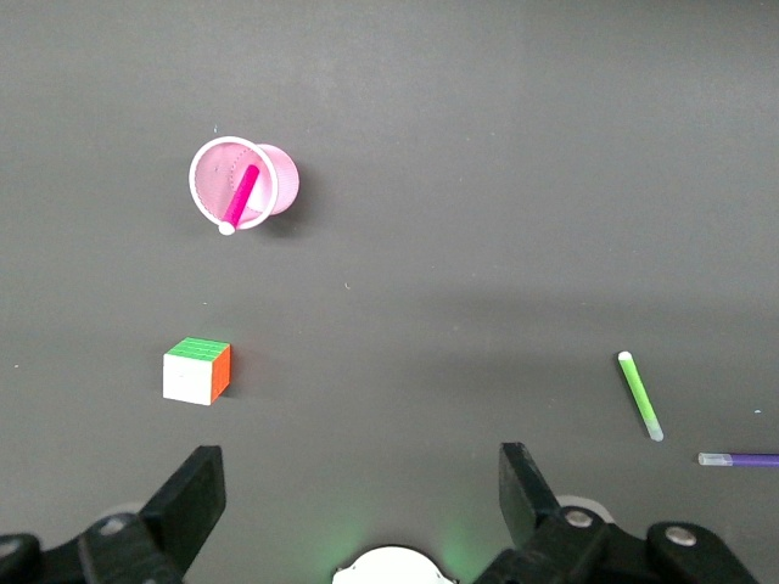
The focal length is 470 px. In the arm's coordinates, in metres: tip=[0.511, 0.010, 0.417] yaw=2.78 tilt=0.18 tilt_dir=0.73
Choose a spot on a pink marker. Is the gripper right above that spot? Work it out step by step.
Pink marker: pixel (228, 225)
Where the gripper would land: (413, 263)
Error right in the image ~ -0.176 m
Error up in the image ~ 0.059 m
Image right, in the arm's axes = (cos(yaw), sin(yaw)) = (cos(2.78), sin(2.78)) = (-0.935, 0.354)
Image up, in the arm's axes = (-sin(yaw), cos(yaw)) = (-0.354, -0.935)
Move = error right * image right + error up * image up = -0.176 * (-0.935, 0.354) + 0.059 * (-0.354, -0.935) = (0.144, -0.117) m
Target = tip + move = (0.511, 0.010) + (0.144, -0.117) = (0.655, -0.107) m
Length of the move = sqrt(0.144**2 + (-0.117)**2) = 0.186 m
Lined up (within 0.02 m)? 0.186 >= 0.02, so no
